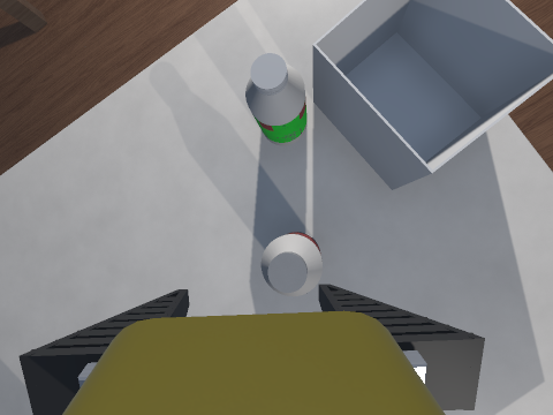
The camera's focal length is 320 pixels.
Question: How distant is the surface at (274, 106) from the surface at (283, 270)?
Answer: 14.4 centimeters

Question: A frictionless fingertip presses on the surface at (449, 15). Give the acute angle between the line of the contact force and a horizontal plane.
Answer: 0°

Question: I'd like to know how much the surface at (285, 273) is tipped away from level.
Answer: 0°

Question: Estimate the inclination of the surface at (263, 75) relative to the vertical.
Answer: 90°

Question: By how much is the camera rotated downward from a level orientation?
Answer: 83°

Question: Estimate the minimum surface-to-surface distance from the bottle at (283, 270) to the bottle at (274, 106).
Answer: 10.6 centimeters

